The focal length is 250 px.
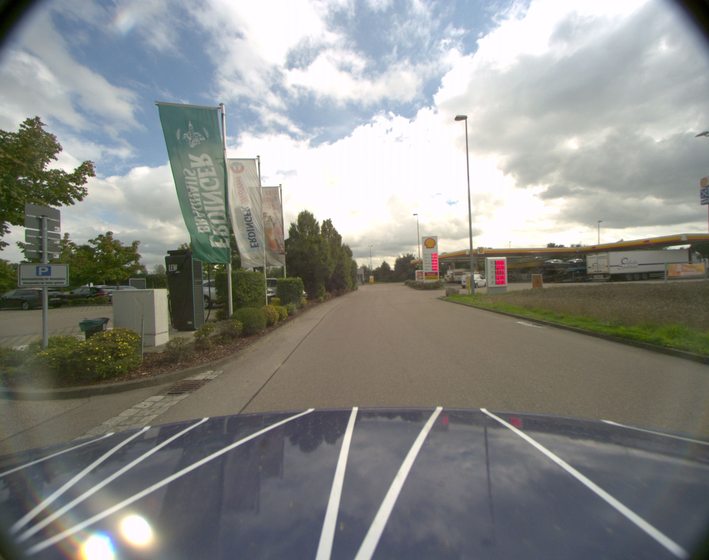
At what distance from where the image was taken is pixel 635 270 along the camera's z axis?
33258 millimetres

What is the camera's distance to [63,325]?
10.3 meters

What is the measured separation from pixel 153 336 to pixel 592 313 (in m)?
12.3

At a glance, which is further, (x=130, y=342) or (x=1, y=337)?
(x=1, y=337)

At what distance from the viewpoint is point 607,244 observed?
3964cm

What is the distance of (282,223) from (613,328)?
43.0 feet

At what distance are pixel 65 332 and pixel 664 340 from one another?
1729 cm

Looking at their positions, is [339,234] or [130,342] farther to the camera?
[339,234]

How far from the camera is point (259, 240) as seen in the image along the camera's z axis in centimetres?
1006

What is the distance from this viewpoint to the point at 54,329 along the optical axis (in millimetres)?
9600

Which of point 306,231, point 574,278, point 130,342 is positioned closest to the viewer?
point 130,342

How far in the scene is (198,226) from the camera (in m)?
6.83

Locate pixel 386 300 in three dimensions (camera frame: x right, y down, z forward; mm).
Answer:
(2252, 1289, 18324)

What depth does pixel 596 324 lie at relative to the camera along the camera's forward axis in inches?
272

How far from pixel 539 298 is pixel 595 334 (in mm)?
7408

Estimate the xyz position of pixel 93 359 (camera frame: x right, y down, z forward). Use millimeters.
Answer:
(-3859, 1126, 3670)

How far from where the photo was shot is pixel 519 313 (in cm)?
972

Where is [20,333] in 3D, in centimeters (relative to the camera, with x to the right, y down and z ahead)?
(-1182, 180, 878)

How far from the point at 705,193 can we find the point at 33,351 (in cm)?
14237

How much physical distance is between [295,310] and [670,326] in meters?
10.7

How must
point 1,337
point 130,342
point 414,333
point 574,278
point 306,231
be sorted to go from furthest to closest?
1. point 574,278
2. point 306,231
3. point 1,337
4. point 414,333
5. point 130,342

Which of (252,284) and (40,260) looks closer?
(252,284)

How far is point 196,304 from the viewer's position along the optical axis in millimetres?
7211
